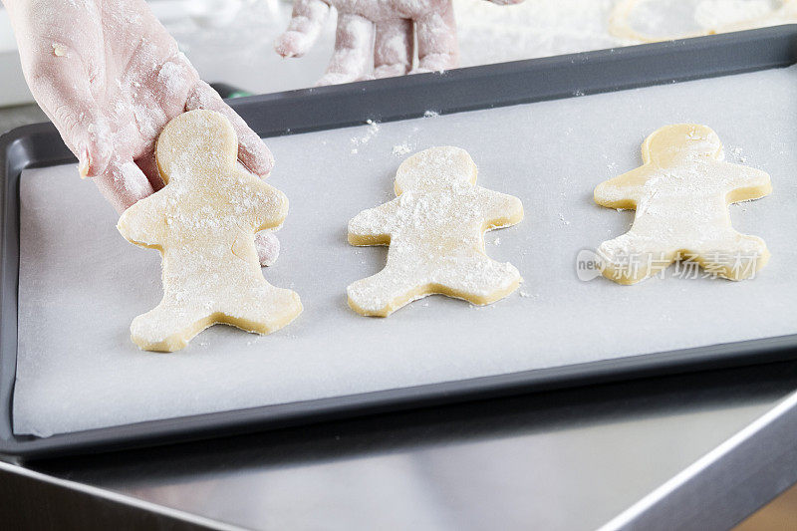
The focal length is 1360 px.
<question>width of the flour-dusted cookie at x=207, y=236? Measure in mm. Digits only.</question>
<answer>73</answer>
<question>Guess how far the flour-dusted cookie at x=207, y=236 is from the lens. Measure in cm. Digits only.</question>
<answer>62.3</answer>
